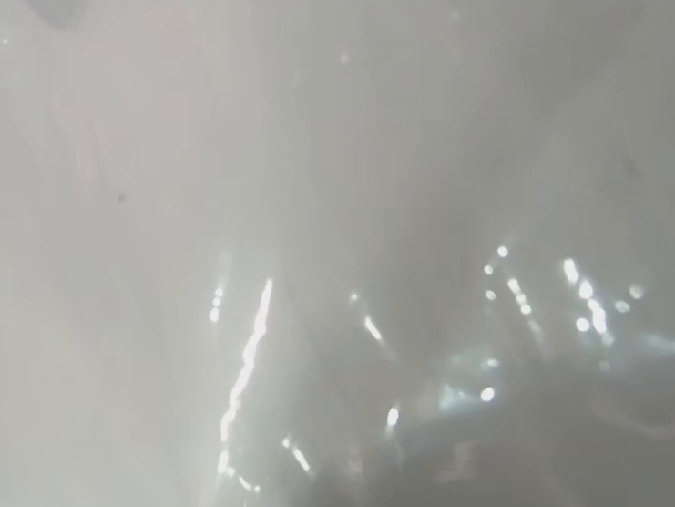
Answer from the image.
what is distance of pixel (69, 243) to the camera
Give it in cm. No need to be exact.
Roughly 12 cm
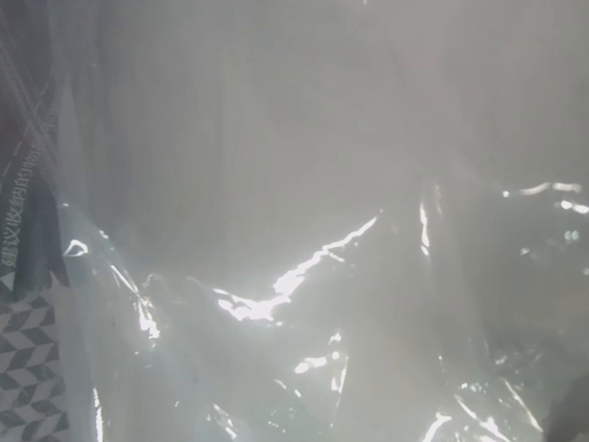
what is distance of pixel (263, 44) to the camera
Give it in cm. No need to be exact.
Roughly 12 cm
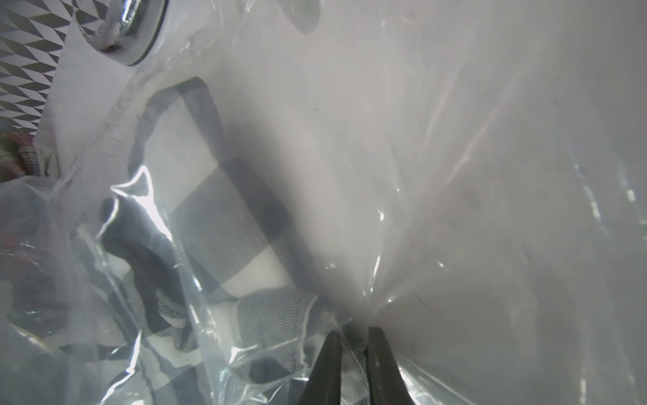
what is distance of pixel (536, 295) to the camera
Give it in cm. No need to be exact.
Roughly 7 cm
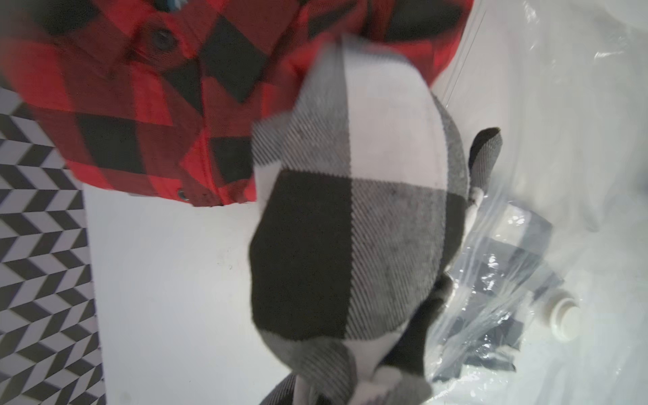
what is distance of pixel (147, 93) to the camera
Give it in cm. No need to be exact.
Roughly 15 cm
